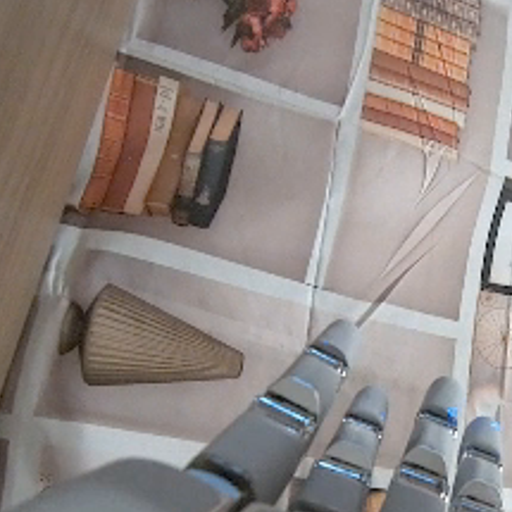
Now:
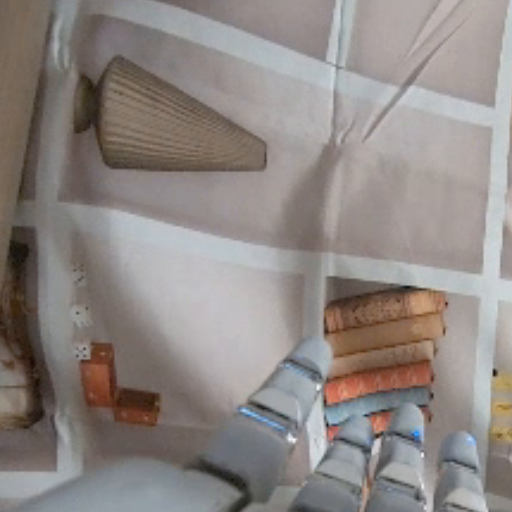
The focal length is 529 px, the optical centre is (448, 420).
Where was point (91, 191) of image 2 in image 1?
[68, 407]
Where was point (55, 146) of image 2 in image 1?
[38, 366]
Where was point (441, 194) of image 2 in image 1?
[406, 400]
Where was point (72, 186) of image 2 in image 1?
[49, 402]
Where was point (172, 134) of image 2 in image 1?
[153, 351]
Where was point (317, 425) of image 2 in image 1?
out of view
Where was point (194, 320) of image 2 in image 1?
out of view
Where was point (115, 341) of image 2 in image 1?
out of view
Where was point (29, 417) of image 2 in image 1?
out of view
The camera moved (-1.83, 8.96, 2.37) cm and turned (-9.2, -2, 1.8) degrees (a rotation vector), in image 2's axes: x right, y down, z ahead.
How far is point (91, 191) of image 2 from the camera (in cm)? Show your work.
Same point in image 1: (68, 407)
Lens distortion: small, but non-square pixels can throw off triangulation
Estimated depth ≈ 39.4 cm
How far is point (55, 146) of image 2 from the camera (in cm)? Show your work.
Same point in image 1: (38, 366)
Lens distortion: small, but non-square pixels can throw off triangulation
Estimated depth ≈ 38.9 cm
